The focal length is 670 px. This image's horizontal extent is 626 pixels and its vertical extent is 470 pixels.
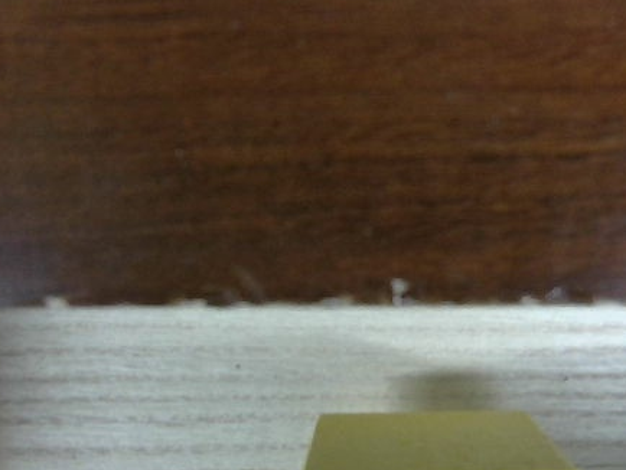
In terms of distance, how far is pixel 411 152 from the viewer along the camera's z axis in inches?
3.58

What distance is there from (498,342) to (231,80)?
0.114 m

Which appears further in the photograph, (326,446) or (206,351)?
(206,351)

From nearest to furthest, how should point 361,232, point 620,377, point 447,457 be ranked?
point 361,232
point 447,457
point 620,377

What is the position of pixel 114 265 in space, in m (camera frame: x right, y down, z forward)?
(-0.026, 0.004, 0.092)

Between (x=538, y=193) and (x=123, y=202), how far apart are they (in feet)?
0.184

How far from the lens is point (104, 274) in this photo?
0.302ft

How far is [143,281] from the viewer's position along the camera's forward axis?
9.2cm

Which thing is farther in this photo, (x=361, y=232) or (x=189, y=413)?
(x=189, y=413)

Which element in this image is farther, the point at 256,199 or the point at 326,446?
the point at 326,446

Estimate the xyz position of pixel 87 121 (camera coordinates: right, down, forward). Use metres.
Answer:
(-0.030, -0.015, 0.093)

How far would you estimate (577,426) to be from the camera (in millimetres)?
174

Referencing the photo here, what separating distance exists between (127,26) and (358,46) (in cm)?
3.1

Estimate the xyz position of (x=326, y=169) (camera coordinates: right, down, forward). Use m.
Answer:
(0.002, -0.009, 0.091)

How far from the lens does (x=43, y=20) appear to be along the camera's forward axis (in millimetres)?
94

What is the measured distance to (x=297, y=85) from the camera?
0.302ft

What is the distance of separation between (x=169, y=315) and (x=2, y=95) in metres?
0.094

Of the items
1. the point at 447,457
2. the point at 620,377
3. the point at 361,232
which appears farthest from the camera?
the point at 620,377

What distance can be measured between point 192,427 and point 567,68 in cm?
13.3

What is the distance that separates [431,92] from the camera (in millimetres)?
91

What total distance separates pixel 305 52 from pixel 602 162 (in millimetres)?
43

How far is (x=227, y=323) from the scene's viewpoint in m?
0.179

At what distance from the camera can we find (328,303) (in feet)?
0.299
